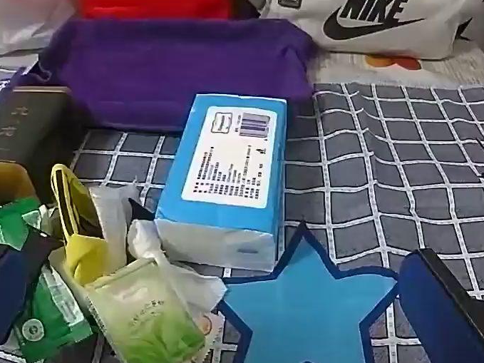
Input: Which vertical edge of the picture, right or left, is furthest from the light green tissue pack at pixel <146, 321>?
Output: Right
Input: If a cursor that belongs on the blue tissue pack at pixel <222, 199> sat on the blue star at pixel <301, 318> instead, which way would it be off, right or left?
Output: Right
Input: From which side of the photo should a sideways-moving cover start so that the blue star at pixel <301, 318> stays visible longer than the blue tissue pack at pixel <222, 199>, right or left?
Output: Left
